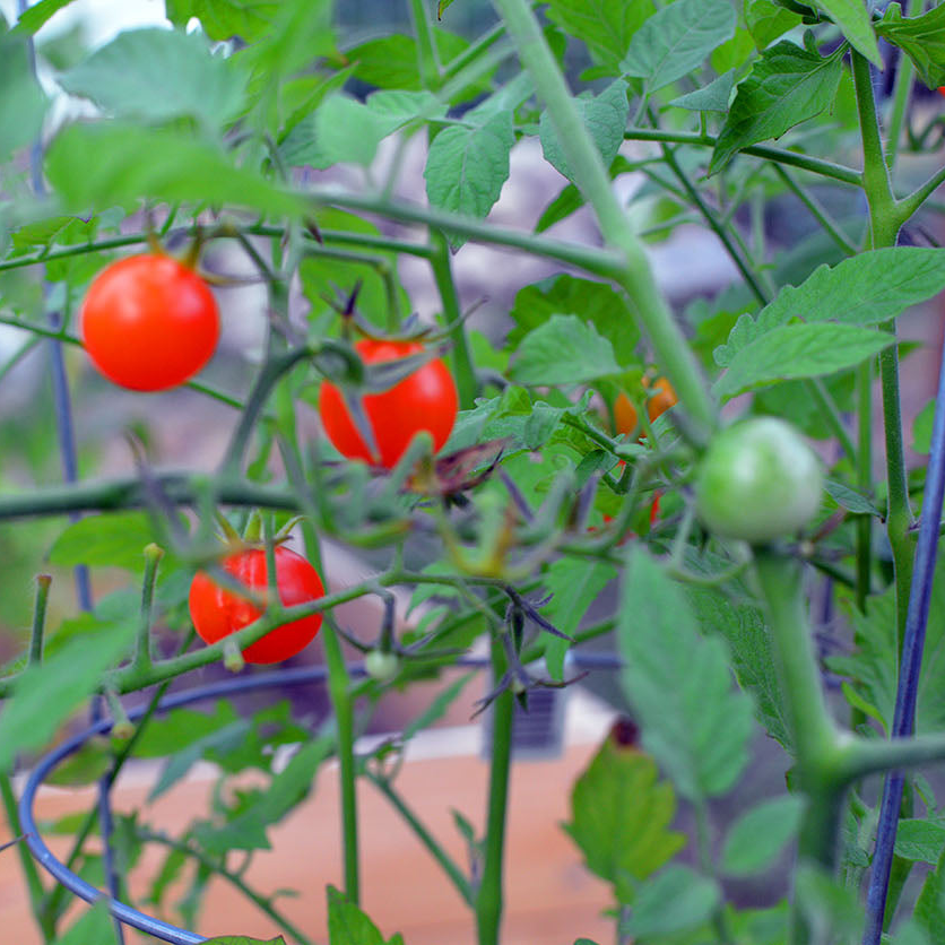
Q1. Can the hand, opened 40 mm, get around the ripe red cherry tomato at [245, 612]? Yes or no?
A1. yes

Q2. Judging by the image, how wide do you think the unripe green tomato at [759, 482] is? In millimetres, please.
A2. 16 mm

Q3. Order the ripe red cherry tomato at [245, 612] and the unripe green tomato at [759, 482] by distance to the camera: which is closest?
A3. the unripe green tomato

